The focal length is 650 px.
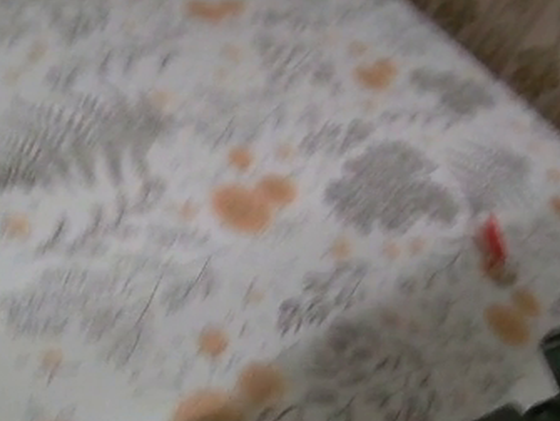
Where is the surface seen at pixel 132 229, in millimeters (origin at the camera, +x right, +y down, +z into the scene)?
(-93, 12, 412)

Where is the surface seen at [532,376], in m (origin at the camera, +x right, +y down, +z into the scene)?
(0.182, 0.120, 0.460)

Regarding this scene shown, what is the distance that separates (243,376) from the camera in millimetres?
365

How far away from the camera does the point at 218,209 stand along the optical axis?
17.94 inches

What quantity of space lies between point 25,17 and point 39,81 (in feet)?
0.267

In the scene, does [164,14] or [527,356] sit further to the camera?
[164,14]

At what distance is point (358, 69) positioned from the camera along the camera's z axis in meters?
0.689

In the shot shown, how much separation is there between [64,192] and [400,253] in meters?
0.249

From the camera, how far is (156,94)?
0.521 metres

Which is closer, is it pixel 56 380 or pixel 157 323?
pixel 56 380

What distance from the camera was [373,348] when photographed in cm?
42.0

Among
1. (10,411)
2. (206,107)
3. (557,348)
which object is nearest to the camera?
(557,348)

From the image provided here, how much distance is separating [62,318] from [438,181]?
1.211 feet

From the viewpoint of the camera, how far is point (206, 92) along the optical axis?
551 millimetres

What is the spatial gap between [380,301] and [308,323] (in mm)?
66

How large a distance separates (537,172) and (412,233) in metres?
0.236

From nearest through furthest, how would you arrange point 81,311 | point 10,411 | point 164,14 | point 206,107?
point 10,411 → point 81,311 → point 206,107 → point 164,14

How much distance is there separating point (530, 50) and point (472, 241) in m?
0.396

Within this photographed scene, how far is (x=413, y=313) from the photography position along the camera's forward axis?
0.458 meters

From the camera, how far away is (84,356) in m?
0.336

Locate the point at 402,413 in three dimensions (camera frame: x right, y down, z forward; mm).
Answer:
(75, 124, 390)

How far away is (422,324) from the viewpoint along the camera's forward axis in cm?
45.4

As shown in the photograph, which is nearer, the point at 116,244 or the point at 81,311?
the point at 81,311
